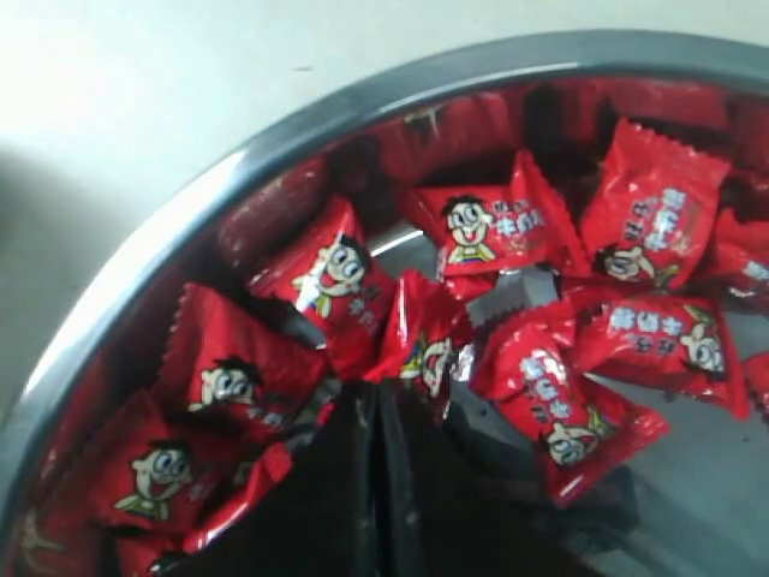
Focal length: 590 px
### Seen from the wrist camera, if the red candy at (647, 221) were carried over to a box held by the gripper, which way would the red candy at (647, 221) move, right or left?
left

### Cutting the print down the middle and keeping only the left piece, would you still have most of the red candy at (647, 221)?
no

